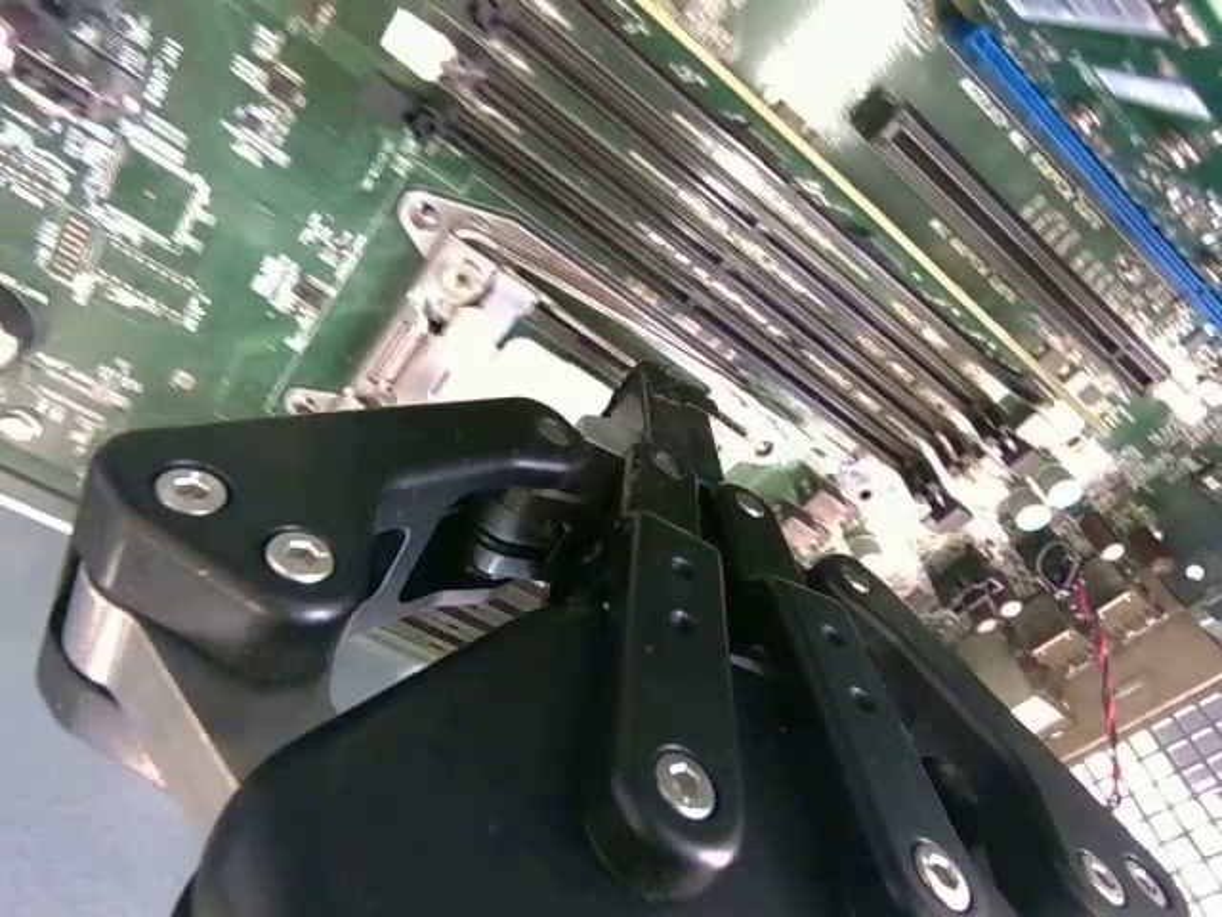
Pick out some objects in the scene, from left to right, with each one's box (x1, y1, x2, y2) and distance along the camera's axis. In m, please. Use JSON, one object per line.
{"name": "green computer motherboard", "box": [0, 0, 1222, 636], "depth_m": 0.158}
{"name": "red twisted wire", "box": [1073, 579, 1123, 808], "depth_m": 0.186}

